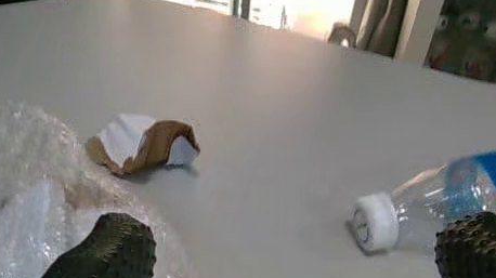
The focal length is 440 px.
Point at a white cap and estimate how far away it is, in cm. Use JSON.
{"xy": [374, 219], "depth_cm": 23.4}
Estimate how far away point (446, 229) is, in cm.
10.0
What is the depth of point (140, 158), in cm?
26.2
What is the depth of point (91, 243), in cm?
8.2
